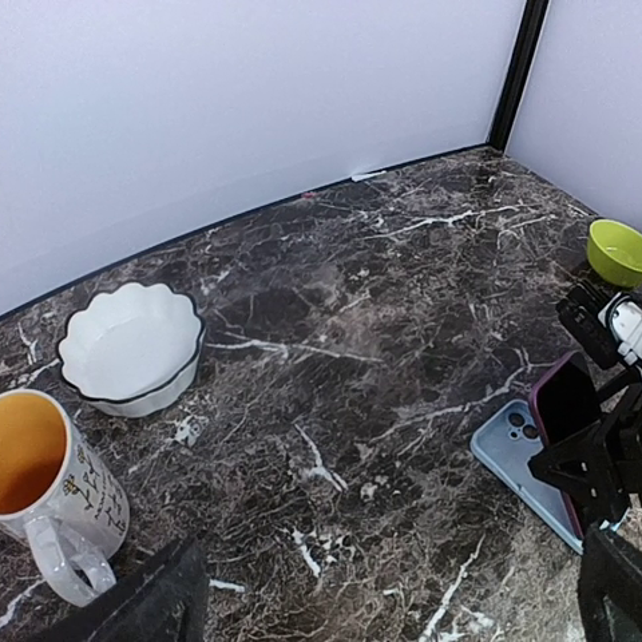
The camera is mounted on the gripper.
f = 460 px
The white scalloped bowl located at (129, 348) — depth? Answer: 386 mm.
To grab the white scalloped bowl located at (129, 348), do I steer left or right? Answer: Left.
Say how far the tool tip is from the mug located at (36, 482). Answer: 301 mm.
